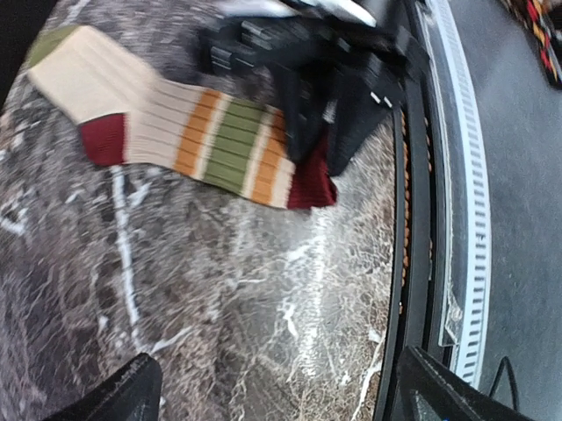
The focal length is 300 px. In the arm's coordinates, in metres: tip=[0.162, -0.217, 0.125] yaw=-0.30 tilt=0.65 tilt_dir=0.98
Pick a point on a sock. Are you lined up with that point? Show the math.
Sock: pixel (135, 117)
Where the gripper would land if it went straight down: (245, 320)
Gap right in the image ≈ -0.088 m
Gap up in the image ≈ 0.150 m
Image right, in the arm's axes = (cos(yaw), sin(yaw)) = (cos(-0.30), sin(-0.30)) = (0.955, -0.296)
Image up, in the arm's axes = (-sin(yaw), cos(yaw)) = (0.296, 0.955)
Move = gap right · image right + gap up · image up = -0.088 · (0.955, -0.296) + 0.150 · (0.296, 0.955) = (-0.040, 0.169) m
Target = tip + move = (0.162, -0.217) + (-0.040, 0.169) = (0.122, -0.048) m
Length of the move = √((-0.040)² + 0.169²) = 0.174 m
Lined up (within 0.02 m)? 0.174 ≥ 0.02, so no
